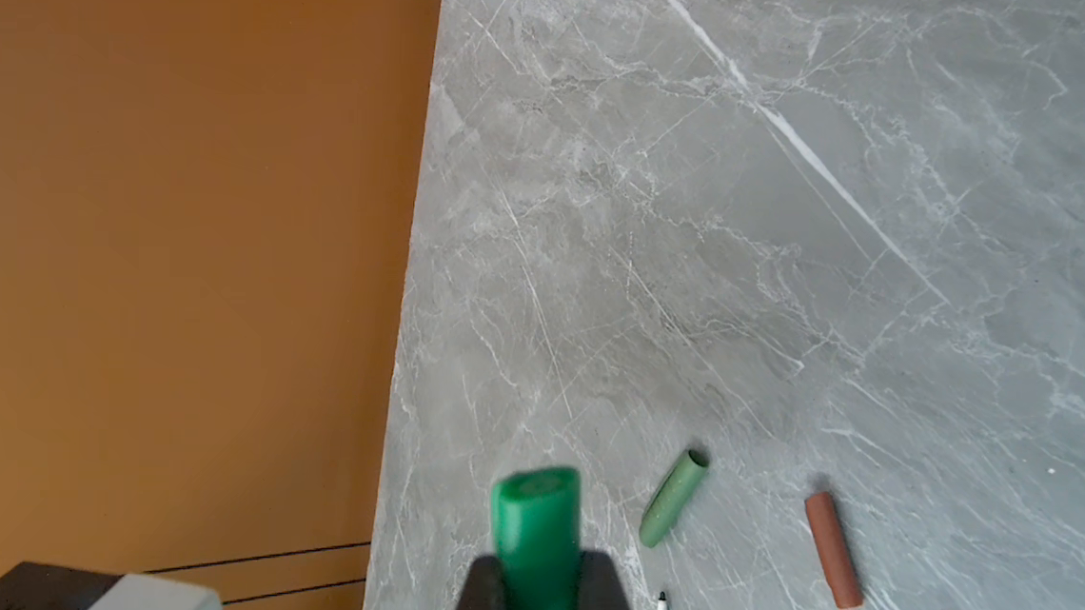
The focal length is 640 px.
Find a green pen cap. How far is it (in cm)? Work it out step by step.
Position in the image: (689, 470)
Opposite edges: (643, 543), (700, 452)
Size in pixels = sqrt((700 - 643)^2 + (543 - 452)^2) = 107 px
True size: about 6.0 cm
Distance = focal length * true size / size in pixels = 640 * 6.0 / 107 = 35.9 cm
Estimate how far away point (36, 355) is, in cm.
52.0
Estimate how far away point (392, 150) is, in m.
0.709
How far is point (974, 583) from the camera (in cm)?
24.1
